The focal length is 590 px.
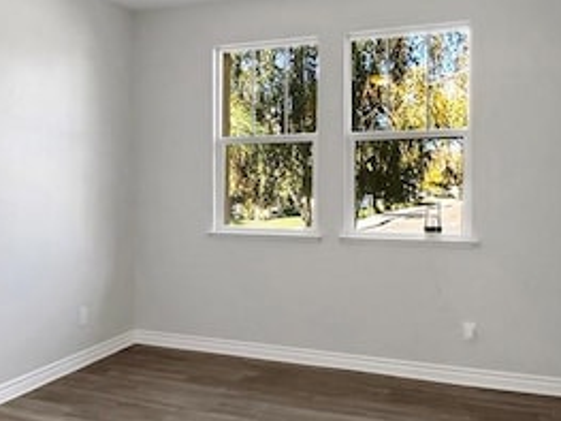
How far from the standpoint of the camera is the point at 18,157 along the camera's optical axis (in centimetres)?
369

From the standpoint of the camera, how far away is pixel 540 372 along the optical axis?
3.74 m

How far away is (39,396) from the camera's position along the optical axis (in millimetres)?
3610

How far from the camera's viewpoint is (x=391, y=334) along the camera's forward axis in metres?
4.08

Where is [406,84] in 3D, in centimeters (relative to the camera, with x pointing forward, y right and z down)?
(414, 86, -85)

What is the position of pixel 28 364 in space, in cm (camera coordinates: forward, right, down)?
(376, -165, 101)

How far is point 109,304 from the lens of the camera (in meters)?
4.56

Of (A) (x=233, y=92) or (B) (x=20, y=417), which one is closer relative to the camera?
(B) (x=20, y=417)

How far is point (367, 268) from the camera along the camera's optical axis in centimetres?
416

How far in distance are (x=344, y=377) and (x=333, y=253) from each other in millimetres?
868

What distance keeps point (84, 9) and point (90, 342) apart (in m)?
2.42

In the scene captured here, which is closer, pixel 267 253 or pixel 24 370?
pixel 24 370

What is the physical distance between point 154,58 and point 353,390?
296 centimetres

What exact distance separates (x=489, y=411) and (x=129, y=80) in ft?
11.7

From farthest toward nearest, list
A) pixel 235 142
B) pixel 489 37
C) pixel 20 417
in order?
pixel 235 142
pixel 489 37
pixel 20 417

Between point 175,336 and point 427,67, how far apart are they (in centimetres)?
277

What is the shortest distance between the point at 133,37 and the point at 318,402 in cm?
319

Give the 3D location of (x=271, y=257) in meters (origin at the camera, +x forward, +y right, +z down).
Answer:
(4.41, -0.07, 0.36)

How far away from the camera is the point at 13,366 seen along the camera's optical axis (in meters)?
3.64

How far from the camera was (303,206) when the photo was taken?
14.4 feet

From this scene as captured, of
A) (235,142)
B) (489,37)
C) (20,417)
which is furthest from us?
(235,142)

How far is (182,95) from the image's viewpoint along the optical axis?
15.3 ft

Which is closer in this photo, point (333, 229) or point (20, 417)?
point (20, 417)
